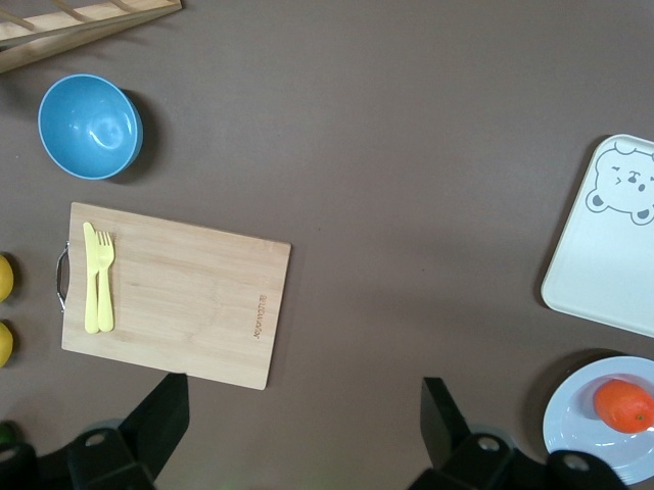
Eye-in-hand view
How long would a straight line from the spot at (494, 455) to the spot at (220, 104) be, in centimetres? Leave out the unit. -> 56.8
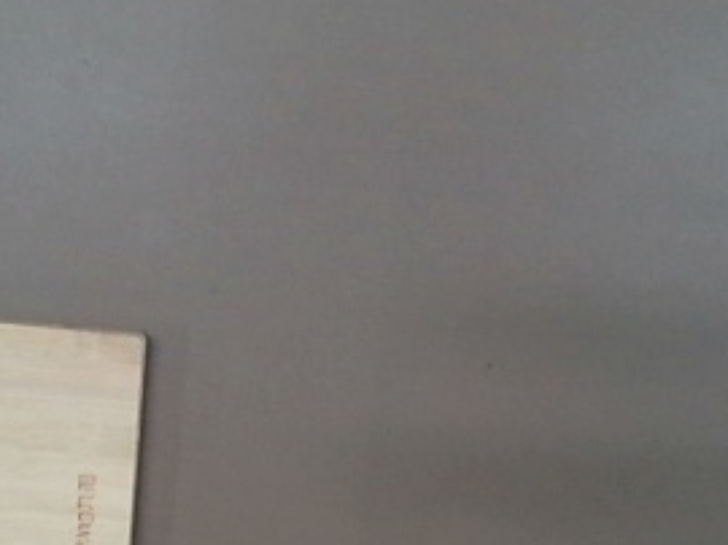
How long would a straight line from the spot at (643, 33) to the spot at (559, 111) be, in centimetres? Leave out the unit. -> 6.4
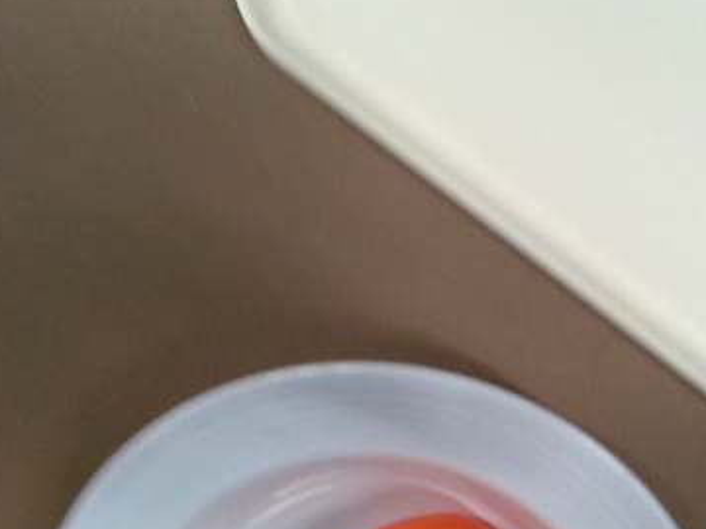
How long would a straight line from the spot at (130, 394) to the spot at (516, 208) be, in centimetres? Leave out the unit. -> 14.6
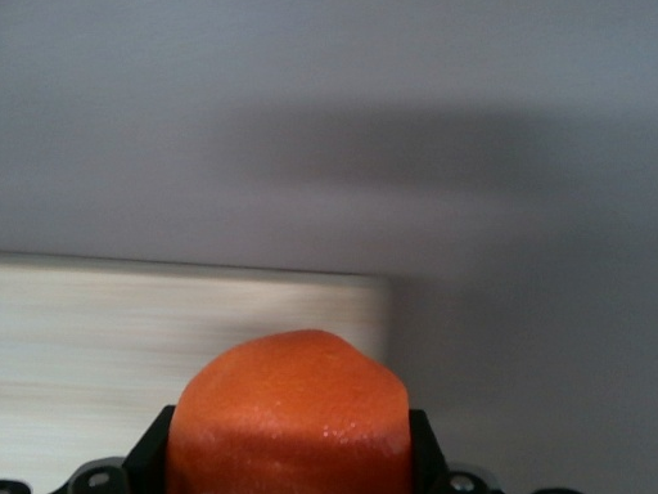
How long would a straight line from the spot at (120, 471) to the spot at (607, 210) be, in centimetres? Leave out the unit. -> 21.7
